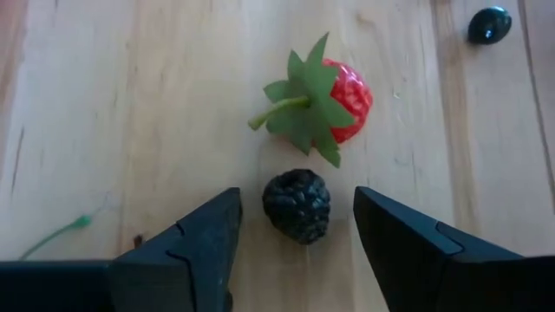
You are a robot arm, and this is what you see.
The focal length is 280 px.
**Question:** is the strawberry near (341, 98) on the gripper's right side
**Answer:** Yes.

**Question:** What is the lateral distance, with direction, from the gripper tips to the blackberry? In meters, please.
**Answer:** The left/right displacement of the blackberry relative to the tool tip is 0.003 m left.

**Question:** How far up or down in the gripper frame must the TCP shift to be aligned with the strawberry? In meters, please.
**Answer:** Viewed through the wrist-mounted camera, the strawberry is displaced vertically from the gripper's boresight by 0.042 m up.

**Question:** At what distance from the camera does the blackberry appear? In meters, please.
**Answer:** The blackberry appears at a camera distance of 0.095 m.

